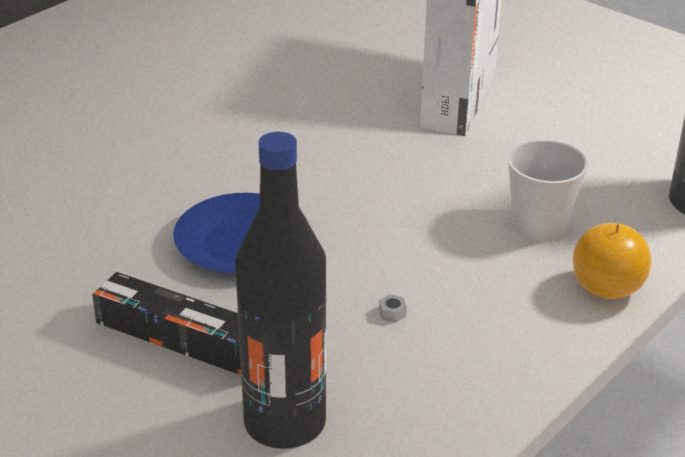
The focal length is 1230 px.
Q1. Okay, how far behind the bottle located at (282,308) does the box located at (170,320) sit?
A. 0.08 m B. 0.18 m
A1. B

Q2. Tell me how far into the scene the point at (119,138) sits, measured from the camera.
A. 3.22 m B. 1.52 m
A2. B

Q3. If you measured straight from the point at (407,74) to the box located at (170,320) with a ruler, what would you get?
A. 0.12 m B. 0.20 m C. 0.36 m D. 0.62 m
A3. D

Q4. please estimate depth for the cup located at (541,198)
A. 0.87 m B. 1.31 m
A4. B

